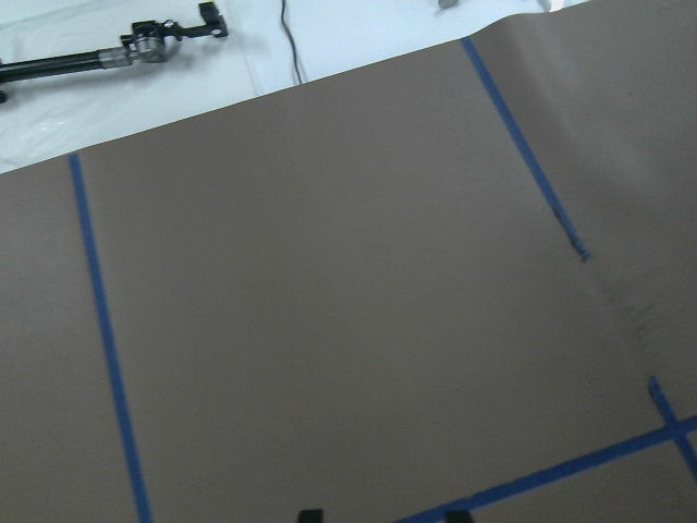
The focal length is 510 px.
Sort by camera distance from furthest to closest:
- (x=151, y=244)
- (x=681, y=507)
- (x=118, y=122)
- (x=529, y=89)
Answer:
(x=118, y=122) > (x=529, y=89) > (x=151, y=244) > (x=681, y=507)

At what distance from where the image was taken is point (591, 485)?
0.367 meters

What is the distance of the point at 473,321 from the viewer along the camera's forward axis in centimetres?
40.9

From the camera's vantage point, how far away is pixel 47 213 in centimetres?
45.2

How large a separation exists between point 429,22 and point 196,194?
35.2 cm

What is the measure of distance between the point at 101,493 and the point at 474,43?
0.512 m

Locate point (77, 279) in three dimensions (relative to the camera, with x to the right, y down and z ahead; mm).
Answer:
(-231, 13, 432)

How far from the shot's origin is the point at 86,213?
0.451 metres

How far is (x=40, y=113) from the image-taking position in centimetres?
57.4

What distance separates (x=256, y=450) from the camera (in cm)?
38.3

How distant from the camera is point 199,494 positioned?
0.375 meters

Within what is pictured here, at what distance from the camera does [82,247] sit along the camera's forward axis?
0.440 metres

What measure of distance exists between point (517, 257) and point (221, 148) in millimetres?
282

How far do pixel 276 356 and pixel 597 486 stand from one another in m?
0.257

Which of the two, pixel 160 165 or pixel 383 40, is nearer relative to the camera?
pixel 160 165

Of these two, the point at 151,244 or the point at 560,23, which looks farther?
the point at 560,23

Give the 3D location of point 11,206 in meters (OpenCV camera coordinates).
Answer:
(-0.304, -0.052, 0.454)

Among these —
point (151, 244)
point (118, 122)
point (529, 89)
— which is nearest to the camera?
point (151, 244)

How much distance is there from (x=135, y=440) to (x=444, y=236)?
0.296 metres

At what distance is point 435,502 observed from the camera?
14.47 inches

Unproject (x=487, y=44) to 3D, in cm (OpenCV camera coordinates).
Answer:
(13.6, -21.7, 49.9)

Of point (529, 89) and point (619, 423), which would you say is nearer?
point (619, 423)

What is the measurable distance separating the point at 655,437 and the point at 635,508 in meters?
0.053
